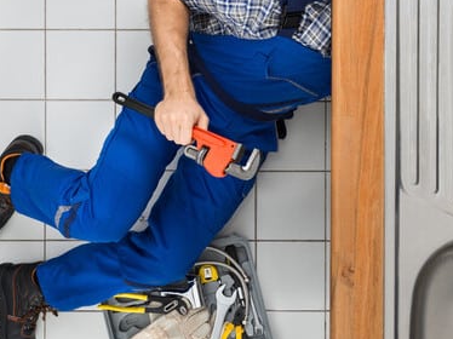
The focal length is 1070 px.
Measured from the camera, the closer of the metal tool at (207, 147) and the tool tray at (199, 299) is the metal tool.
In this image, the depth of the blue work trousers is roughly 2.84 meters.
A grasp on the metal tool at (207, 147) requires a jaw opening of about 0.08 meters.
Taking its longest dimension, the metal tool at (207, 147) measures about 0.38 meters.
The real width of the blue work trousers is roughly 0.46 meters.
